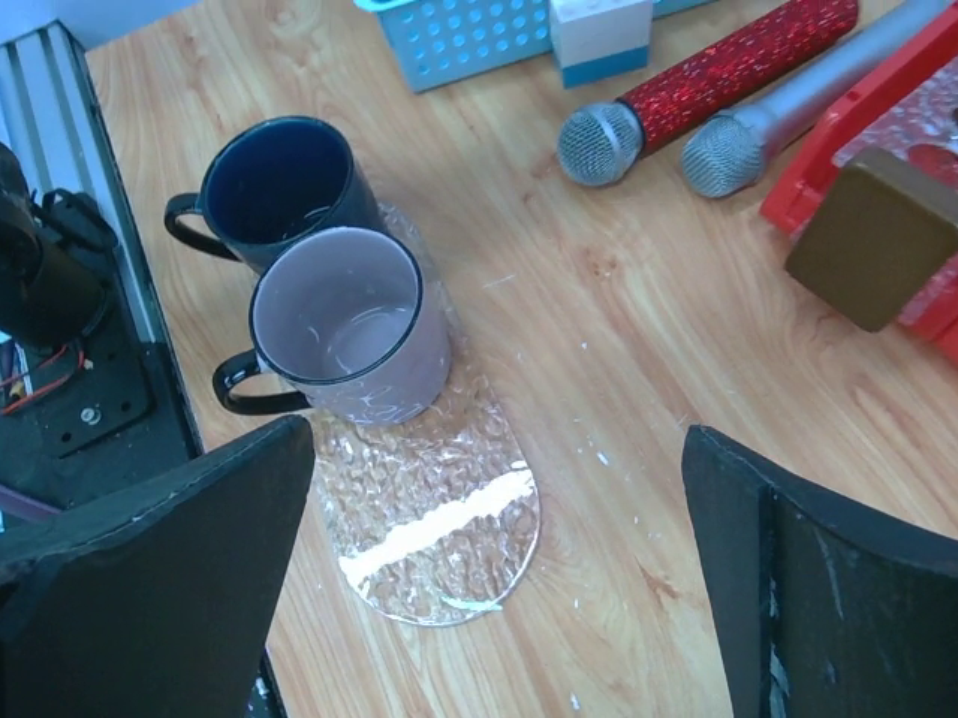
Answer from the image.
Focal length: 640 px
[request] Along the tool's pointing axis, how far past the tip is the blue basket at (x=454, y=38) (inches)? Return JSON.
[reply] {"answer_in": 14.7}
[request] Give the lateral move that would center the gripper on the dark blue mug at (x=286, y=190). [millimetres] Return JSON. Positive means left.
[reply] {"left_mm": 143}
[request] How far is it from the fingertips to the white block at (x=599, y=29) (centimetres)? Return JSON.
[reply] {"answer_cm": 37.0}
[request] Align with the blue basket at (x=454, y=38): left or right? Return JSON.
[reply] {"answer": "left"}
